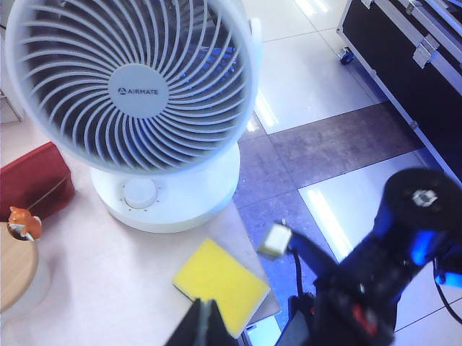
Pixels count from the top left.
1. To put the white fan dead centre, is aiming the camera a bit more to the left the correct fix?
yes
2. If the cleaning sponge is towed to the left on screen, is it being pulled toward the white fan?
yes
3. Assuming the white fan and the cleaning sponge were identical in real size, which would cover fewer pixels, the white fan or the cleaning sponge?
the cleaning sponge
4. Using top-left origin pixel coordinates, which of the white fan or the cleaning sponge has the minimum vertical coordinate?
the white fan
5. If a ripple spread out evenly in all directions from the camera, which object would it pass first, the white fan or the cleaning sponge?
the white fan
